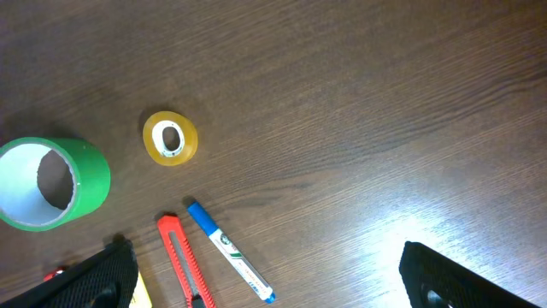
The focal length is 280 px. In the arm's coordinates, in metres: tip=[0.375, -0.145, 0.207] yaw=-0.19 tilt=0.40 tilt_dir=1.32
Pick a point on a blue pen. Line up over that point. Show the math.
Blue pen: at (234, 257)
Spot straight below the gripper: (267, 179)
Gap right in the image ≈ -0.035 m
Gap up in the image ≈ -0.083 m
Image right, in the arm's axes = (cos(yaw), sin(yaw)) = (cos(-0.19), sin(-0.19)) = (0.982, -0.189)
Image up, in the arm's axes = (-sin(yaw), cos(yaw)) = (0.189, 0.982)
Move = gap right · image right + gap up · image up = -0.035 · (0.982, -0.189) + (-0.083) · (0.189, 0.982) = (-0.050, -0.075) m
New position = tip + move = (0.375, -0.145) + (-0.050, -0.075) = (0.325, -0.220) m
Length of the move = √((-0.050)² + (-0.075)²) = 0.090 m
Lined up already (within 0.02 m)? 0.090 ≥ 0.02, so no
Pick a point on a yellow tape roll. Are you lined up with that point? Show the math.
Yellow tape roll: at (164, 119)
Spot straight below the gripper: (267, 179)
Gap right in the image ≈ -0.106 m
Gap up in the image ≈ 0.065 m
Image right, in the arm's axes = (cos(yaw), sin(yaw)) = (cos(-0.19), sin(-0.19)) = (0.982, -0.189)
Image up, in the arm's axes = (-sin(yaw), cos(yaw)) = (0.189, 0.982)
Move = gap right · image right + gap up · image up = -0.106 · (0.982, -0.189) + 0.065 · (0.189, 0.982) = (-0.092, 0.084) m
New position = tip + move = (0.375, -0.145) + (-0.092, 0.084) = (0.283, -0.061) m
Length of the move = √((-0.092)² + 0.084²) = 0.125 m
Lined up (within 0.02 m)? 0.125 ≥ 0.02, so no
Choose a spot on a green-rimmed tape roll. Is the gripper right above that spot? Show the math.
Green-rimmed tape roll: at (27, 212)
Spot straight below the gripper: (267, 179)
Gap right in the image ≈ -0.241 m
Gap up in the image ≈ -0.030 m
Image right, in the arm's axes = (cos(yaw), sin(yaw)) = (cos(-0.19), sin(-0.19)) = (0.982, -0.189)
Image up, in the arm's axes = (-sin(yaw), cos(yaw)) = (0.189, 0.982)
Move = gap right · image right + gap up · image up = -0.241 · (0.982, -0.189) + (-0.030) · (0.189, 0.982) = (-0.242, 0.016) m
New position = tip + move = (0.375, -0.145) + (-0.242, 0.016) = (0.133, -0.129) m
Length of the move = √((-0.242)² + 0.016²) = 0.243 m
Lined up (within 0.02 m)? 0.243 ≥ 0.02, so no
